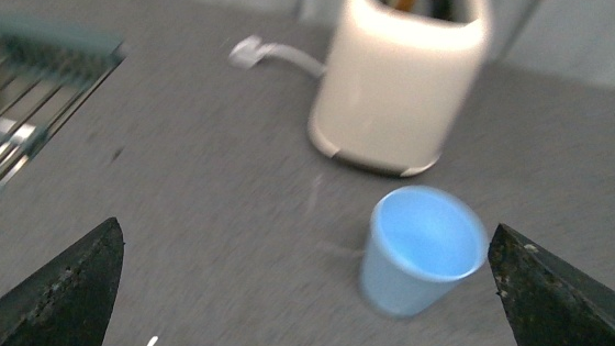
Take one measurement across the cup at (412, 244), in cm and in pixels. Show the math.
Physical span ≈ 7.7 cm
Opposite edges: (380, 202), (448, 292)
Span in the image = √((448 − 380)² + (292 − 202)²) = 113 px
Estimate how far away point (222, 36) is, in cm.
63.2
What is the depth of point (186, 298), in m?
0.346
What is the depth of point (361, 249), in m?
0.390
